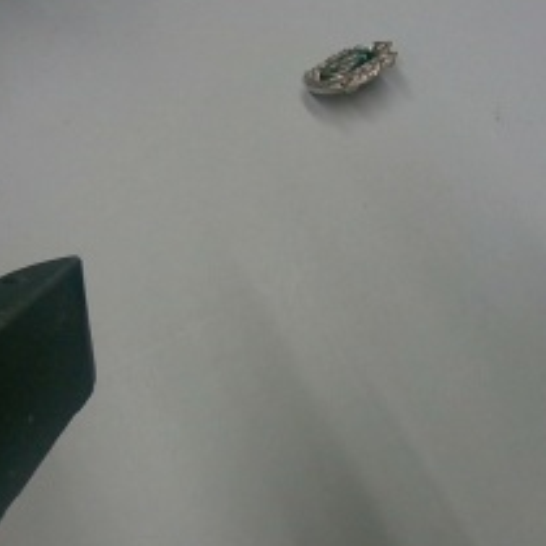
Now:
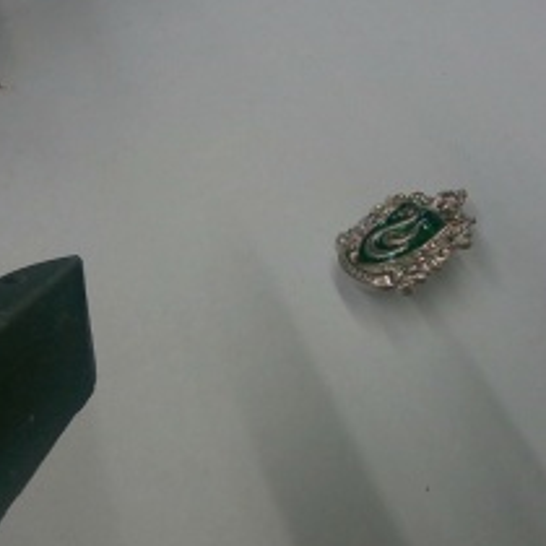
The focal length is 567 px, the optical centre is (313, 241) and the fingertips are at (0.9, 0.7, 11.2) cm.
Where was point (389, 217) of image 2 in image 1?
[339, 57]
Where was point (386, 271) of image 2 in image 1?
[337, 80]
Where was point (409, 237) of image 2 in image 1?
[353, 63]
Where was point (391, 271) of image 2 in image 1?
[341, 80]
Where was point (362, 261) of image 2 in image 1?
[322, 79]
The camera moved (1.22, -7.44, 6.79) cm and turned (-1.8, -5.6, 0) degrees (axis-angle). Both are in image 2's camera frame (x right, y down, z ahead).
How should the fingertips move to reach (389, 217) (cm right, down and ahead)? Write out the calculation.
In image 1: (339, 57)
Lens distortion: small
With the camera's turn undone = (339, 57) rotated by (1.8, 5.6, 0) degrees = (396, 35)
Disparity in y = 35 - 217 = -182 px
Pixels from centre = 35 - 241 = -206 px
Depth = (focal length * move down - pixels from centre * move ahead) / disparity = (567 * (-7.44) - (-206) * 6.79) / (-182) = (-4218.48 - (-1398.74)) / (-182) = -2819.74 / (-182) = 15.5 cm
Right of the camera = (x - centre x) * depth / focal length = (389 - 313) * 15.5 / 567 = 2.1 cm
Down from the camera = (y - centre y) * depth / focal length = (217 - 241) * 15.5 / 567 = -0.7 cm
Offset = (right, down, depth) - fingertips = (2.1, -0.7, 15.5) - (0.9, 0.7, 11.2) = (1.2, -1.4, 4.3) cm
Would closing now pinch that exact spot? no
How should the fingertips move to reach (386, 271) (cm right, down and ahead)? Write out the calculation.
In image 1: (337, 80)
Lens distortion: small
With the camera's turn undone = (337, 80) rotated by (1.8, 5.6, 0) degrees = (393, 59)
Disparity in y = 59 - 271 = -212 px
Pixels from centre = 59 - 241 = -182 px
Depth = (focal length * move down - pixels from centre * move ahead) / disparity = (567 * (-7.44) - (-182) * 6.79) / (-212) = (-4218.48 - (-1235.78)) / (-212) = -2982.7 / (-212) = 14.1 cm
Right of the camera = (x - centre x) * depth / focal length = (386 - 313) * 14.1 / 567 = 1.8 cm
Down from the camera = (y - centre y) * depth / focal length = (271 - 241) * 14.1 / 567 = 0.7 cm
Offset = (right, down, depth) - fingertips = (1.8, 0.7, 14.1) - (0.9, 0.7, 11.2) = (0.9, 0.0, 2.9) cm
Would closing now pinch that exact spot? no
